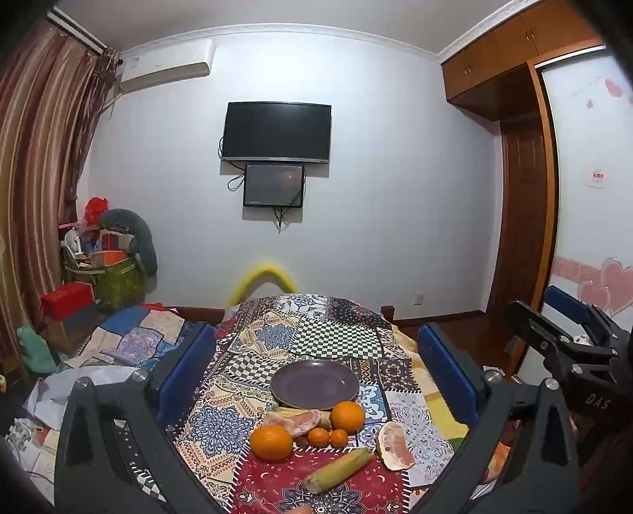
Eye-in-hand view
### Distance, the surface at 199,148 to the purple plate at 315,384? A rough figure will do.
around 1.6 m

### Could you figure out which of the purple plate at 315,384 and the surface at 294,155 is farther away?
the surface at 294,155

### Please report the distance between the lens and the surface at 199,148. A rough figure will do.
around 1.5 m

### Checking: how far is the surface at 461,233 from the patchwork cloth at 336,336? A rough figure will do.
around 1.7 m

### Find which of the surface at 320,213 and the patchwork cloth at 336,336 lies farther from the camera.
the surface at 320,213

